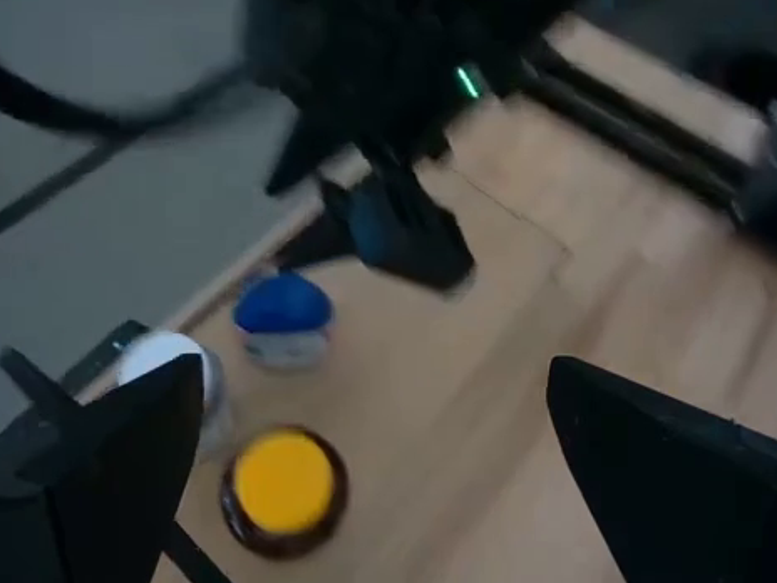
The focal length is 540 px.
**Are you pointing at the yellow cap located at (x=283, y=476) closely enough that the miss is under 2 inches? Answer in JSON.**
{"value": false}

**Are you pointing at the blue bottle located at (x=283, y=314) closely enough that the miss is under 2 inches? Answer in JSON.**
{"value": false}

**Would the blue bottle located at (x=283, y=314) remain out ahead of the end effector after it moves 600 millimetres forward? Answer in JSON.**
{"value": false}

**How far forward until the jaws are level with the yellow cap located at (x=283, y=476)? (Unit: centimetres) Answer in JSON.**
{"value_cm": 12.5}

